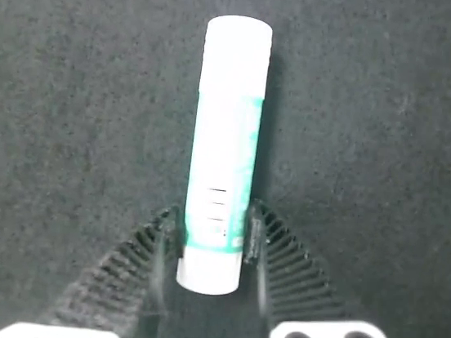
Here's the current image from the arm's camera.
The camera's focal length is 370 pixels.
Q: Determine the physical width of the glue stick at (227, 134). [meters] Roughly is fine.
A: 0.02
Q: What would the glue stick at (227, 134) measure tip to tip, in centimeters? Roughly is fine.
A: 10
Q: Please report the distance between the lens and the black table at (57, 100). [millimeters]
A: 166
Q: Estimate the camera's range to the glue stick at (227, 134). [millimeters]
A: 134
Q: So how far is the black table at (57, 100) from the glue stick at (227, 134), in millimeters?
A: 83
